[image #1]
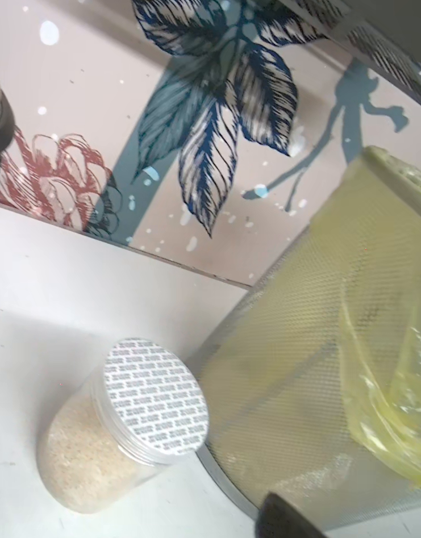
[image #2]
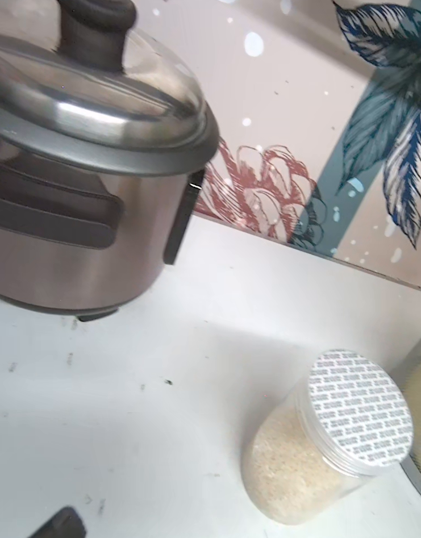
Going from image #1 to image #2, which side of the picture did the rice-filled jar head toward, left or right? right
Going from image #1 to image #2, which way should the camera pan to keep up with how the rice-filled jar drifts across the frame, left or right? right
